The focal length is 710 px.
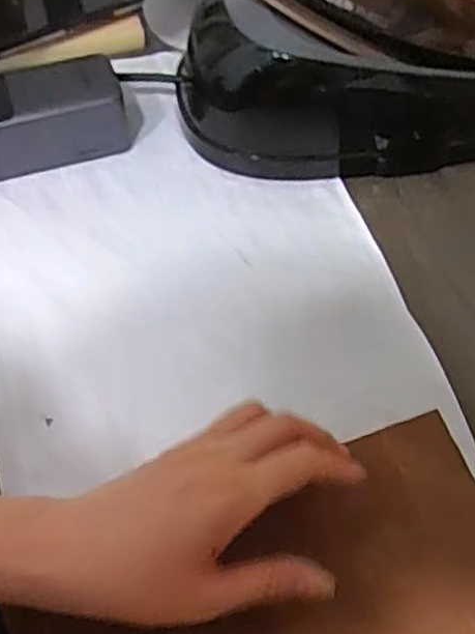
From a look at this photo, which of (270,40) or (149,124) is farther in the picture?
(149,124)

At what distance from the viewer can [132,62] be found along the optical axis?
1.935ft

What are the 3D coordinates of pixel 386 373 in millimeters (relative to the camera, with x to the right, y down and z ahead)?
(90, 34, 425)

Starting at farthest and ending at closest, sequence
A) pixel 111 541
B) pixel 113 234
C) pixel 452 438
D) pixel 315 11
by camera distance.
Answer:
1. pixel 113 234
2. pixel 315 11
3. pixel 452 438
4. pixel 111 541

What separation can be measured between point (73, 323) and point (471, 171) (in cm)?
30.6

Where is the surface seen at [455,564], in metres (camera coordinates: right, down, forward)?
(0.115, 0.130, 0.364)

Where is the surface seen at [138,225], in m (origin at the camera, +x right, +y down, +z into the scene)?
(-0.068, -0.063, 0.501)

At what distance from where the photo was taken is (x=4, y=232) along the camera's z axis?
19.72 inches

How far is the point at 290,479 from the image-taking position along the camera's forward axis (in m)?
0.33

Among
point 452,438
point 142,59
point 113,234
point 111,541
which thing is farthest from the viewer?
point 142,59

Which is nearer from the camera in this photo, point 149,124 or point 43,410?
point 43,410

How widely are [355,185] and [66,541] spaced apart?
0.33 metres

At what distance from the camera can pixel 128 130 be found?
525 millimetres

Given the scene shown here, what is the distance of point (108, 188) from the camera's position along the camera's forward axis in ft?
1.71

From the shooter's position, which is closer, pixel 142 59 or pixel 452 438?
pixel 452 438

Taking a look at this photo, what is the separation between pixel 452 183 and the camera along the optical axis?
0.52 m

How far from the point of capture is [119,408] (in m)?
0.42

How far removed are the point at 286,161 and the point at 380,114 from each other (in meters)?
0.07

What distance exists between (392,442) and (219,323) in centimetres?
12.8

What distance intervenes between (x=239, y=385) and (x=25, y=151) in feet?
0.75

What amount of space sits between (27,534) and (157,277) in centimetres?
20.6

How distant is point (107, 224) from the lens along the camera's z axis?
1.650 feet

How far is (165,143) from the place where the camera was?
0.54m
